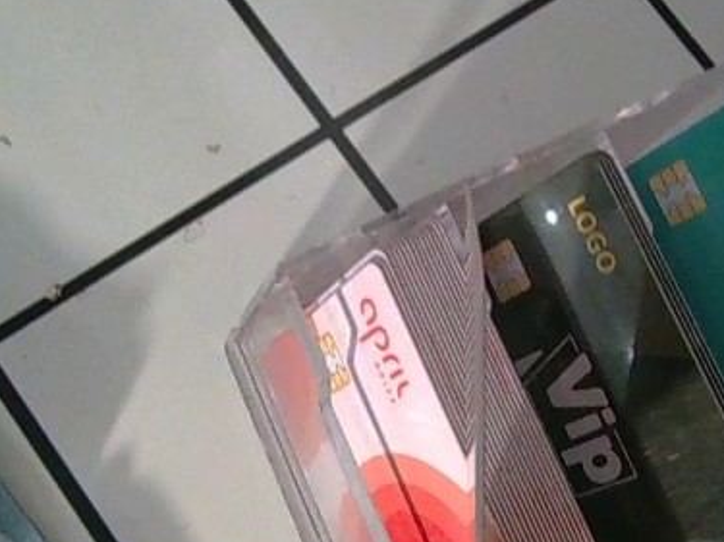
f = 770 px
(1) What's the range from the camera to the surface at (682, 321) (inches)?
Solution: 5.2 inches
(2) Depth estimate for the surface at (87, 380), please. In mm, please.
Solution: 187 millimetres
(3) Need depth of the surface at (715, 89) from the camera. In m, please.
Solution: 0.205 metres
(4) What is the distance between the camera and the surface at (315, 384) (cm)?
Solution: 15.9 centimetres
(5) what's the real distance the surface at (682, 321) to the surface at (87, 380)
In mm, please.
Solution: 135 millimetres
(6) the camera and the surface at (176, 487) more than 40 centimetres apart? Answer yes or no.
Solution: no
